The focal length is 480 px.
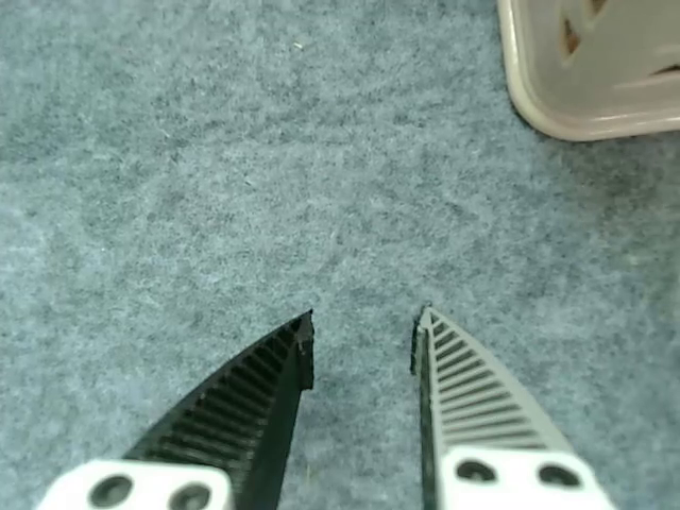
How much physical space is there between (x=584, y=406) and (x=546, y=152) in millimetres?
64

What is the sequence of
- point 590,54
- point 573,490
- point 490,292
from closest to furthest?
point 573,490, point 590,54, point 490,292

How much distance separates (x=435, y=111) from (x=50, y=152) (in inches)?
4.41

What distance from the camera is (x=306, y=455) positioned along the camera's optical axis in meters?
0.125

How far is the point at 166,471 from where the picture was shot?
0.227 feet

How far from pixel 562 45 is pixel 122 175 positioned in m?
0.117

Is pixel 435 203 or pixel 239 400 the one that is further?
pixel 435 203

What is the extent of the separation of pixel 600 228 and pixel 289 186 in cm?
8.1

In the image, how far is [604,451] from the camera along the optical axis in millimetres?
116

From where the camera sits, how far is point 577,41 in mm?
97

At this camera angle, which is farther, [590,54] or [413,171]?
[413,171]

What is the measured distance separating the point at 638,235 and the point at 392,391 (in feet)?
0.237

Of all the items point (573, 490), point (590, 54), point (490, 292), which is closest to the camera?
point (573, 490)

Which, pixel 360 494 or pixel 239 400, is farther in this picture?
pixel 360 494

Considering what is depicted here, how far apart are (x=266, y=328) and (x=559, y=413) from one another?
77 millimetres

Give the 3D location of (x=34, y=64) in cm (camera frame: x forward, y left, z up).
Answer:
(14.3, 9.1, 5.7)

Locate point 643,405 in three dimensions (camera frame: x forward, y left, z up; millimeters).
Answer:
(116, -73, -36)

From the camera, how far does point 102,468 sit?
7.0cm

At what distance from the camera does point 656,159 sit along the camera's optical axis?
0.392ft

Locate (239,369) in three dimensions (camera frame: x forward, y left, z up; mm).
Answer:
(99, 21, -23)

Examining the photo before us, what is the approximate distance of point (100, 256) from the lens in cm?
13.9

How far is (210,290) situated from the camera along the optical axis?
0.133 metres

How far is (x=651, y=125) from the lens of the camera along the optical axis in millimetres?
117
